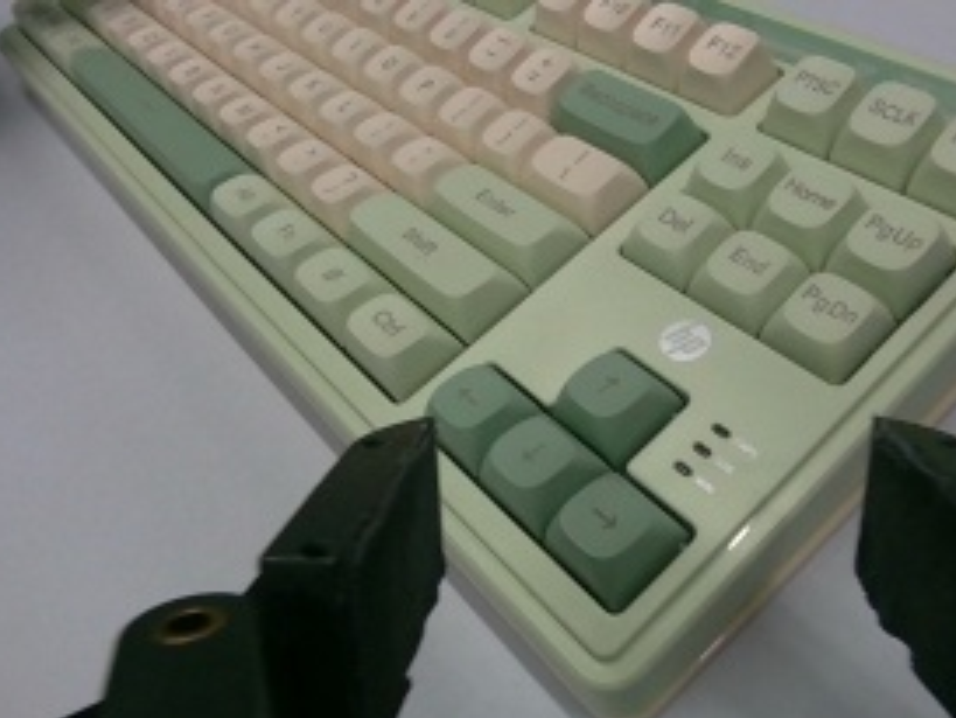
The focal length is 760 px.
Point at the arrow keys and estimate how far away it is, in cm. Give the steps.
Pixel: (558, 474)
Opposite edges: (505, 504), (570, 440)
Span in pixels = sqrt((570 - 505)**2 + (504 - 440)**2) = 91 px
Physical span ~ 1.6 cm
Depth = focal length * physical span / span in pixels = 760 * 1.6 / 91 = 13.4 cm
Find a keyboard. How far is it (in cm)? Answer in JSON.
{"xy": [824, 436], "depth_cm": 13.2}
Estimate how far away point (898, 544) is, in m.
0.089
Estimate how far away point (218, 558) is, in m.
0.167
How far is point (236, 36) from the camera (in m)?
0.245
